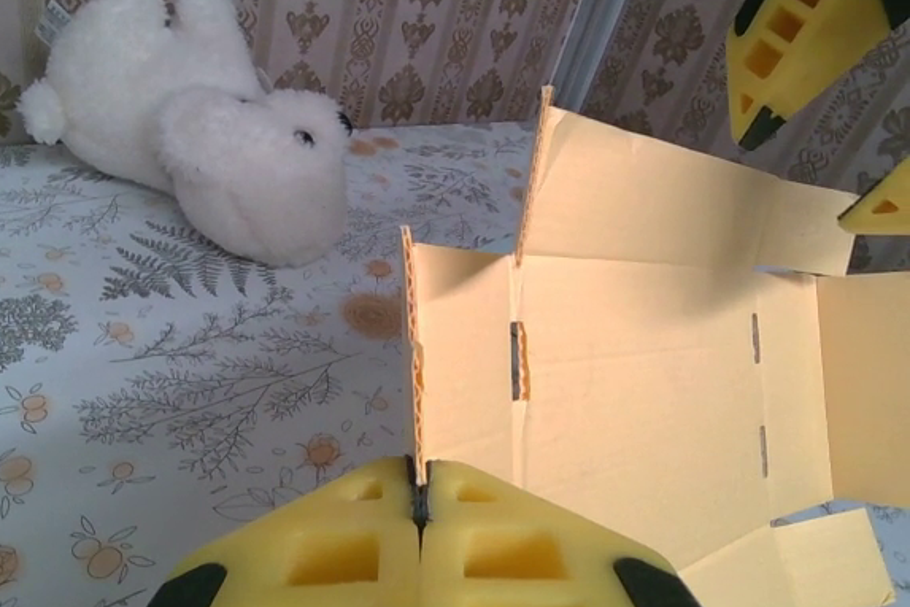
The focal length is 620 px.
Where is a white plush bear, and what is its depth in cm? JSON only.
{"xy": [156, 97], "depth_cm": 39.5}
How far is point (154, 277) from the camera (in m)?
0.385
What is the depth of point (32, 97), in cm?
39.6
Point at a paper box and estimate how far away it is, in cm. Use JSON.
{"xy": [707, 388], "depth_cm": 21.7}
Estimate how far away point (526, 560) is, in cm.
7.1
